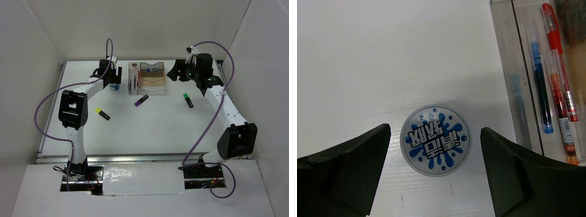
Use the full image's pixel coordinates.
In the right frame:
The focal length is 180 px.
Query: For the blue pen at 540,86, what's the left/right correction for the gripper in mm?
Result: right: 127 millimetres
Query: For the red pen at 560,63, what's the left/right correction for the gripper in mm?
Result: right: 152 millimetres
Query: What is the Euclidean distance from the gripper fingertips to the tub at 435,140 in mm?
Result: approx. 13 millimetres
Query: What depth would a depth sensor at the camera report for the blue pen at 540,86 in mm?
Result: approx. 217 millimetres
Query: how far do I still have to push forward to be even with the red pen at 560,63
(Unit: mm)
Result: approx. 101 millimetres
